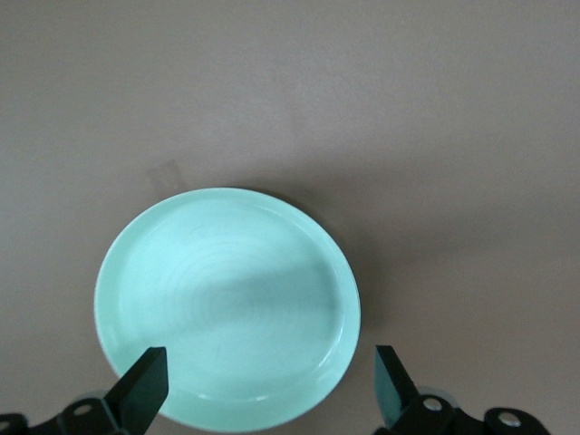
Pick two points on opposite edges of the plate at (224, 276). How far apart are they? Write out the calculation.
Actual span: about 18.6 cm
Opposite edges: (94, 310), (359, 310)
Apparent span = 359 - 94 = 265 px
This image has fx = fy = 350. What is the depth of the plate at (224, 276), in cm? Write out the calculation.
Depth = focal length * actual span / apparent span = 350 * 18.6 / 265 = 24.6 cm
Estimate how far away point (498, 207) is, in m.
0.25
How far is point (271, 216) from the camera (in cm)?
24.4
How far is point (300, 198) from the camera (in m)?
0.25
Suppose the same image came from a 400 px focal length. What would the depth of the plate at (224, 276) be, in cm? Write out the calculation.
Depth = focal length * actual span / apparent span = 400 * 18.6 / 265 = 28.1 cm
